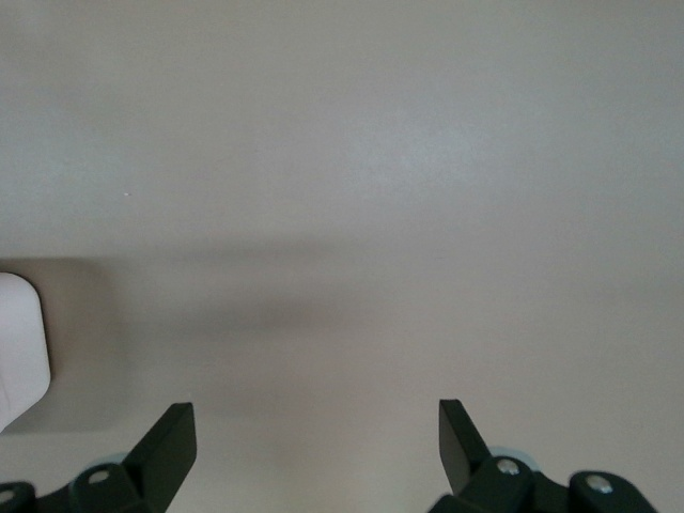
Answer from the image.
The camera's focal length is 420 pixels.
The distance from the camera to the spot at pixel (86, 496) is 97 mm.
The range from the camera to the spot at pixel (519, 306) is 567 mm.
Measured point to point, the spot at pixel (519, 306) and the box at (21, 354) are 654 mm apart.
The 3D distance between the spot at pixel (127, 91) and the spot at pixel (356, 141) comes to 302 mm.
